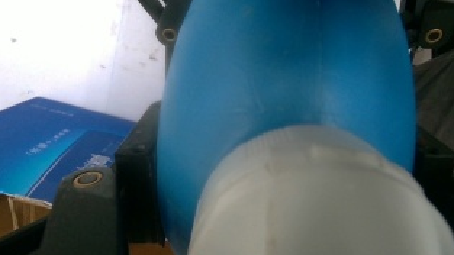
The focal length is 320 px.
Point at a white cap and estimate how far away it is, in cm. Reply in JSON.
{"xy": [321, 207], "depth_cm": 5.4}
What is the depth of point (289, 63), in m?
0.074
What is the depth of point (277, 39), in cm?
7.5
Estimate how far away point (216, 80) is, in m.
0.076
